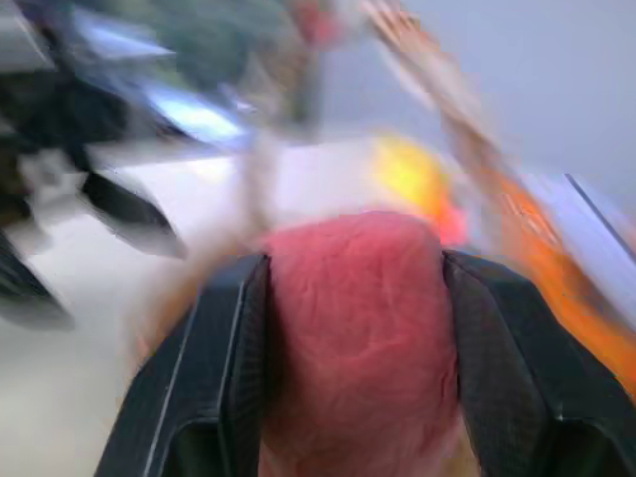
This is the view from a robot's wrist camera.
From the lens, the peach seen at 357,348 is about 3.2 inches away.
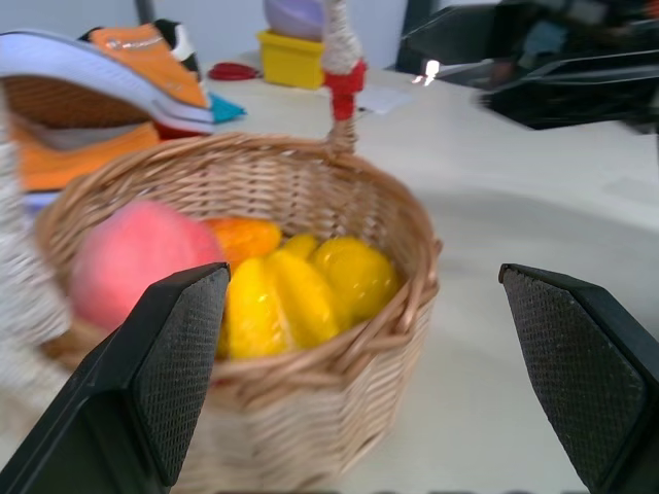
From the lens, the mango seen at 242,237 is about 9.8 inches away.
